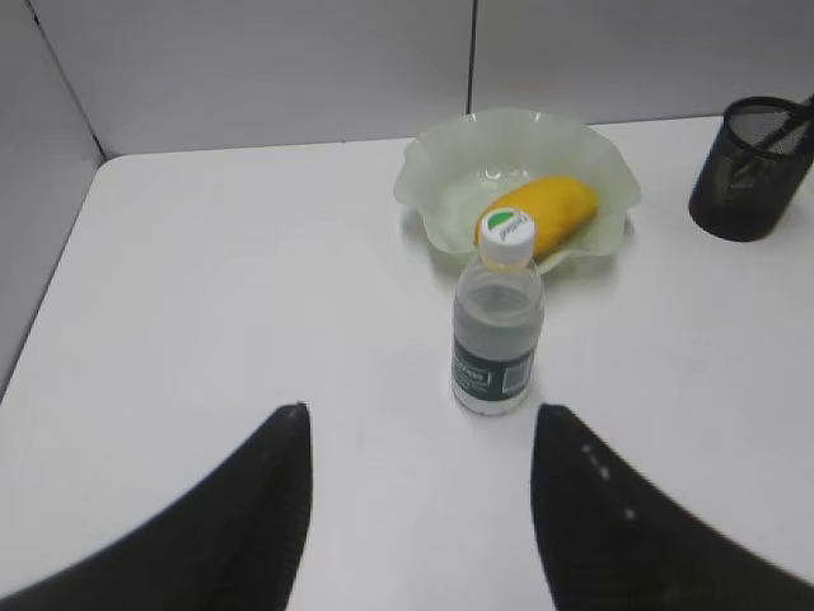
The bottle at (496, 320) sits 10 inches from the gripper's fingertips.
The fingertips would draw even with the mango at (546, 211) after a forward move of 17 inches.
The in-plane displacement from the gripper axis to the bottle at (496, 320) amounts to 2 inches to the right and 3 inches down.
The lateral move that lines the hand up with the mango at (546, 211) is 4 inches to the right.
